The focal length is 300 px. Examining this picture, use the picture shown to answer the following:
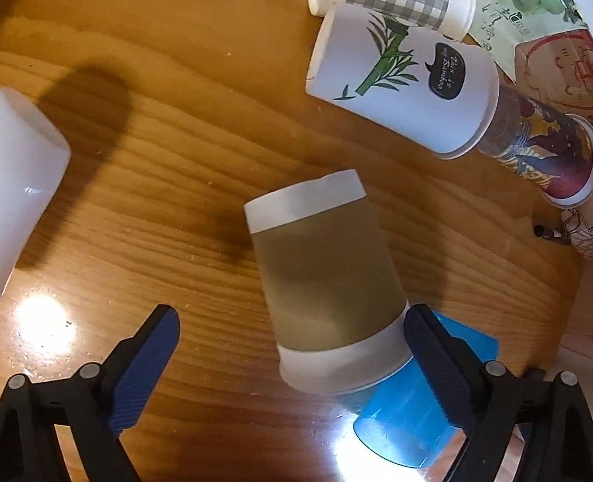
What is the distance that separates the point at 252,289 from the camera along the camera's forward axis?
15.9cm

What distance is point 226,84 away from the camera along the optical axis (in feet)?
0.450

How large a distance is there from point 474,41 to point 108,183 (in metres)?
0.303

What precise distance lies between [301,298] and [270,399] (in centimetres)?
10.3

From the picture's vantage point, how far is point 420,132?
133 millimetres

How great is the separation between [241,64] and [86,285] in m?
0.148

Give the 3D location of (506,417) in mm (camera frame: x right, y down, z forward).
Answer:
(51, 44, 49)

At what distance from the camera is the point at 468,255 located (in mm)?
206

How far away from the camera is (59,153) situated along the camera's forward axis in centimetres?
9.3

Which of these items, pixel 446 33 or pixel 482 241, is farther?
pixel 482 241

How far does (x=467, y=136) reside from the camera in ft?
0.401

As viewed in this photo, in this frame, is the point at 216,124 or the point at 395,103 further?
the point at 216,124

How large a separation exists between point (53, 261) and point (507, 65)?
0.393 meters

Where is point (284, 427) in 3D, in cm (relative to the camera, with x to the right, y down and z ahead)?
(-0.7, 13.3, 18.0)

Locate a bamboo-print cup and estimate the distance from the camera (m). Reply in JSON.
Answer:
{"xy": [403, 78], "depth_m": 0.108}

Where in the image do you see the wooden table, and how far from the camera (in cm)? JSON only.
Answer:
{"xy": [172, 107], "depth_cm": 13.1}

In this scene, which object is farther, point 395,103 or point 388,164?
point 388,164

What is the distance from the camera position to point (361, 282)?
111 mm

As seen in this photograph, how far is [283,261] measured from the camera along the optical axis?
116mm
